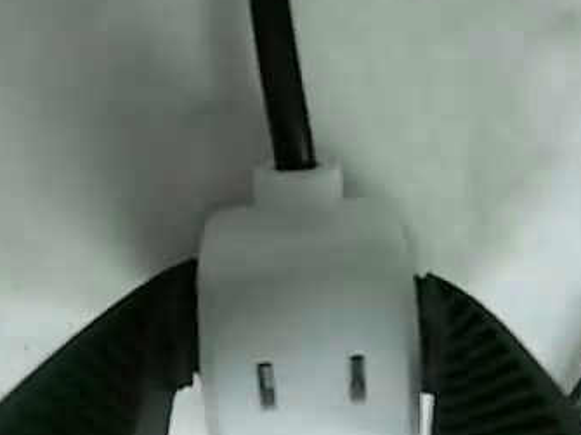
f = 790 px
(1) What's the distance from my viewpoint to the point at [226, 40]?
A) 12.3 centimeters B) 20.4 centimeters C) 7.4 centimeters
Solution: A
(2) From the camera, how far is the point at [552, 49]?
A) 23.3 centimeters B) 7.2 centimeters C) 12.9 centimeters
Solution: C
(3) The point at [373, 14] is how far from the camera?
A) 27.0 centimeters B) 12.3 centimeters
Solution: B
(4) Let me know the depth of the point at [82, 170].
A) 24.1 centimeters B) 12.7 centimeters C) 6.7 centimeters
Solution: B
